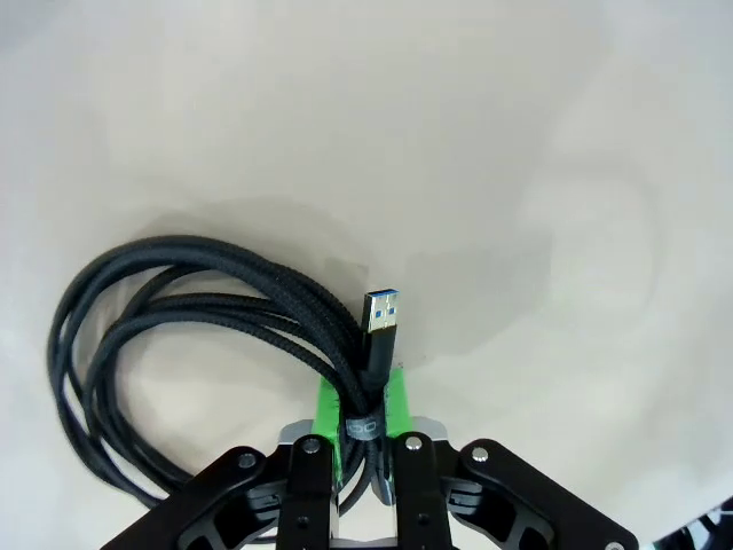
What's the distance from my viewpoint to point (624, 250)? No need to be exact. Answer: Around 15 centimetres.
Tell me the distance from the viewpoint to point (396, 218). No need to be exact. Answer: Around 13 centimetres.
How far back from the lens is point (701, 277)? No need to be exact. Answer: Around 16 centimetres.
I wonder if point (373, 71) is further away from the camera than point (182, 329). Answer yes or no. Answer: No.
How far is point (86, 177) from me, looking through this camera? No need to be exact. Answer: Around 11 centimetres.
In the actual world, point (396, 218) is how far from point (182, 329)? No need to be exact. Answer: Around 8 centimetres.
